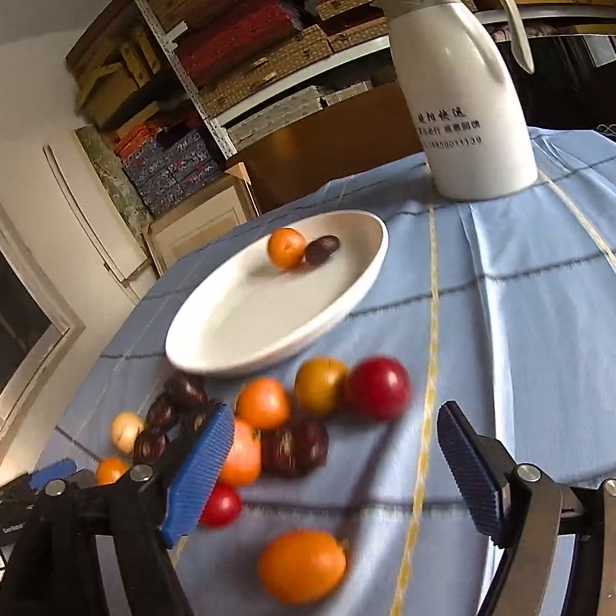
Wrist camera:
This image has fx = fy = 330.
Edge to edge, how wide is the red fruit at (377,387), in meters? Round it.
0.04 m
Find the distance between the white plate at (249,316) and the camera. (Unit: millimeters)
346 mm
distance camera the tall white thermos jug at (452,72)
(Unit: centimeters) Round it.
25 cm
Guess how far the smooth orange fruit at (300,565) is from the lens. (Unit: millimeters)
113 mm
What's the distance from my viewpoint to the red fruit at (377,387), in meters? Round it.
0.17 m
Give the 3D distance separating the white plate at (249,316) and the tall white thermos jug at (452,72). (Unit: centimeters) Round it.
34 cm
